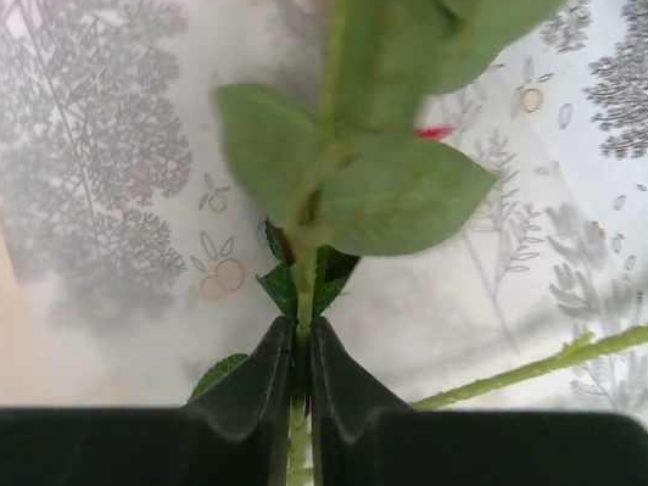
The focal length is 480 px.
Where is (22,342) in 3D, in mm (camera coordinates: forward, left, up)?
(152, 100, -33)

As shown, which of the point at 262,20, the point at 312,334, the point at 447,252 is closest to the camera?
the point at 312,334

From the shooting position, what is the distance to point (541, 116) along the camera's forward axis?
0.551 ft

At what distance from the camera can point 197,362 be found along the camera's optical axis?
16.4cm

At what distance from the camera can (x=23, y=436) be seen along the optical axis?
3.1 cm

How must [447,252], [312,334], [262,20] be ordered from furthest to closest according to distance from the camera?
[447,252]
[262,20]
[312,334]

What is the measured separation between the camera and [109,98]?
0.143 metres

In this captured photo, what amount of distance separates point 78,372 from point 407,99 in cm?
13.9

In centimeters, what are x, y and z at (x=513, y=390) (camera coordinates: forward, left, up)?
(18.8, -7.5, -5.8)

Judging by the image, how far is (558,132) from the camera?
170mm

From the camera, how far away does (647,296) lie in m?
0.190

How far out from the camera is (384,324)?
17.3 centimetres

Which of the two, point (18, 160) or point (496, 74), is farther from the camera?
point (496, 74)

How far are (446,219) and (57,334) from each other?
0.428 feet

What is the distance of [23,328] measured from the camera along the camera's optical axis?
0.151 metres

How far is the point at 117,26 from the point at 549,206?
0.155m

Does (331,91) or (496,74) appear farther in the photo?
(496,74)

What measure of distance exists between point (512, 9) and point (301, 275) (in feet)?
0.330

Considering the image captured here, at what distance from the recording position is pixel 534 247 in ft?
0.582

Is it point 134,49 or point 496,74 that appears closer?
point 134,49

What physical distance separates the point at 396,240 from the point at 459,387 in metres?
0.077

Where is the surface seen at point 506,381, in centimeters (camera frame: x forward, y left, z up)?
(18.6, -7.1, -5.4)

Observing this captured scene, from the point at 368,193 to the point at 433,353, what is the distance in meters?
0.076
